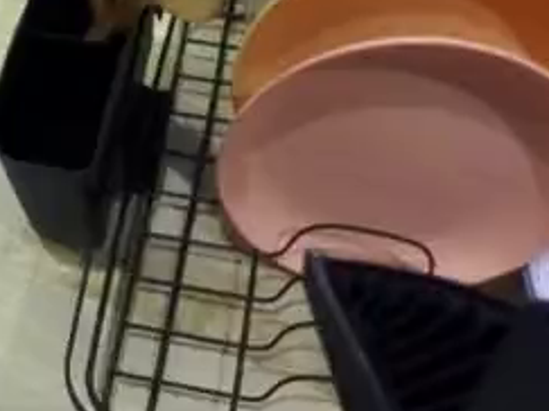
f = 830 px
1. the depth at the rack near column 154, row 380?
around 43.9cm
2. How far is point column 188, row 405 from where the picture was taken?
around 44.2cm
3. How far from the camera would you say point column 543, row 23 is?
around 42.6cm
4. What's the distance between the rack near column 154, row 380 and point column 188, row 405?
around 2.2cm
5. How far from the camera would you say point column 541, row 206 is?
around 44.5cm
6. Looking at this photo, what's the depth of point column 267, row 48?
around 42.6cm
